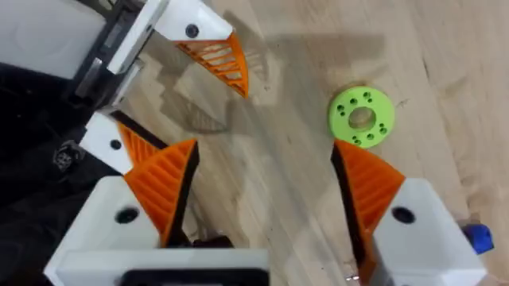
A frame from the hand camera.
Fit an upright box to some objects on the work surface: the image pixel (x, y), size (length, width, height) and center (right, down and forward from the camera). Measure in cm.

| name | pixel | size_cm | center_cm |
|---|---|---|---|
| green plastic ring | [381, 124] | [8.9, 8.0, 2.1] | [14.9, -3.9, 40.8] |

